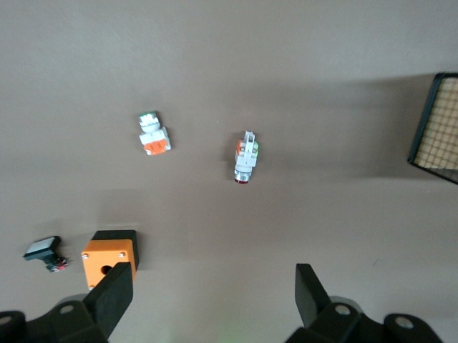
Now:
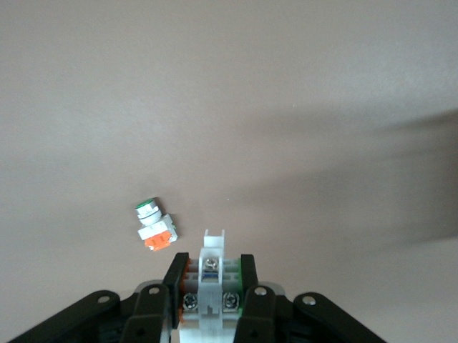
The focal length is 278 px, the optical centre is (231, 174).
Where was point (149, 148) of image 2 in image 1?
[156, 65]
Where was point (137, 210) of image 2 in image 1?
[140, 118]
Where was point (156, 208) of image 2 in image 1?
[156, 119]
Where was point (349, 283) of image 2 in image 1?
[301, 202]
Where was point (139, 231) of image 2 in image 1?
[141, 137]
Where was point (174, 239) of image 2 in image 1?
[169, 148]
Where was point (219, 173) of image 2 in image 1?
[213, 97]
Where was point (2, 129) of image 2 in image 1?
[15, 22]
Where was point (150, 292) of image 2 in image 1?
on the gripper
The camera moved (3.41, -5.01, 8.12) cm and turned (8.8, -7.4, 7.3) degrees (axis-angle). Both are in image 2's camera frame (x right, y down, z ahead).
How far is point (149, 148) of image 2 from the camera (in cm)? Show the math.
Same point in image 1: (156, 65)
Lens distortion: small
Corrected for the turn = (156, 65) rotated by (-8.8, 7.4, -7.3) degrees = (186, 121)
Shift in x = 186 - 149 = 37 px
Pixels from centre = 186 - 231 = -45 px
Depth = (focal length × move right - pixels from centre × move ahead) / shift = (278 × 3.41 - (-45) × 8.12) / 37 = (947.98 - (-365.4)) / 37 = 1313.38 / 37 = 35.5 cm
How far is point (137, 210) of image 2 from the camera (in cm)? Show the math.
Same point in image 1: (140, 118)
Lens distortion: small
Corrected for the turn = (140, 118) rotated by (-8.8, 7.4, -7.3) degrees = (176, 172)
Shift in x = 176 - 137 = 39 px
Pixels from centre = 176 - 231 = -55 px
Depth = (focal length × move right - pixels from centre × move ahead) / shift = (278 × 3.41 - (-55) × 8.12) / 39 = (947.98 - (-446.6)) / 39 = 1394.58 / 39 = 35.8 cm
